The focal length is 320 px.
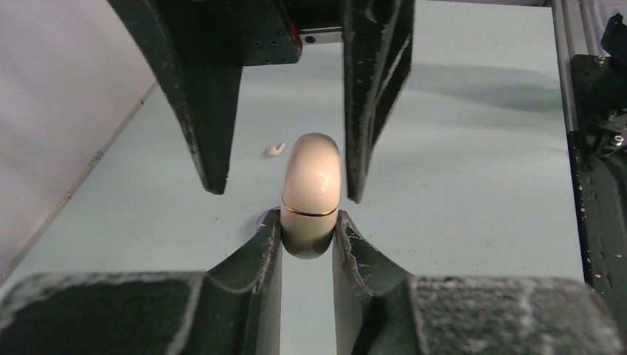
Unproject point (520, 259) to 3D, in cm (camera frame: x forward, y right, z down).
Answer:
(37.4, 24.2, 9.6)

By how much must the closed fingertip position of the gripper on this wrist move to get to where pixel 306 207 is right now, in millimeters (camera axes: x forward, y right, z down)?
(-37, -2, -9)

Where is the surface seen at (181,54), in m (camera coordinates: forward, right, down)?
(0.136, -0.058, -0.053)

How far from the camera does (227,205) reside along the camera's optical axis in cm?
45.7

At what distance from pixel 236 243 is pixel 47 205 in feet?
1.049

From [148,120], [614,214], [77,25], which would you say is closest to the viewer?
[614,214]

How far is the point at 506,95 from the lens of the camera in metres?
0.510

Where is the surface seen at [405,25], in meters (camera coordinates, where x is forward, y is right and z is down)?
(0.131, 0.037, -0.063)

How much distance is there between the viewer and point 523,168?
438mm

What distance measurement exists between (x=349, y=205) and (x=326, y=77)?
26.4 cm

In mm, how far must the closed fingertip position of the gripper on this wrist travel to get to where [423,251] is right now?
287

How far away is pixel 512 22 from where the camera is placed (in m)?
0.605

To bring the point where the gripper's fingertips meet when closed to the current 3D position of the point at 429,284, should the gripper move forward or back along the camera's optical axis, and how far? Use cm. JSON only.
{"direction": "back", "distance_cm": 11.6}

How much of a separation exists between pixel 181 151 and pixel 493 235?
474 mm

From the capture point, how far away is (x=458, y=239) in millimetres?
395

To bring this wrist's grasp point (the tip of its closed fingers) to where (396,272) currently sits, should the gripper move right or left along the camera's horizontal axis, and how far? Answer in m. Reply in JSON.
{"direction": "right", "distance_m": 0.021}

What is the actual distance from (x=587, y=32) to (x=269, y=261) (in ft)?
2.456

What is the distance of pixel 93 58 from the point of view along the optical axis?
0.516 metres

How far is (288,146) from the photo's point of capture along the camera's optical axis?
0.502 m

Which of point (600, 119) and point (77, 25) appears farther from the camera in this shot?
point (77, 25)

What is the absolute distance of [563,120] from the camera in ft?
1.551

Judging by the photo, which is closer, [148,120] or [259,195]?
[259,195]

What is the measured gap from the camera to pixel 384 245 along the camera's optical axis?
40.1 centimetres

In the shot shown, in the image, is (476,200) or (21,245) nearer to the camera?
(476,200)

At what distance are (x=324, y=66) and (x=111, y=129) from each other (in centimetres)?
40.3

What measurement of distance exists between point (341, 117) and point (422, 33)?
0.856 feet

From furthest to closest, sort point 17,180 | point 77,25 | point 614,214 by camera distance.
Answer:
point 77,25
point 17,180
point 614,214
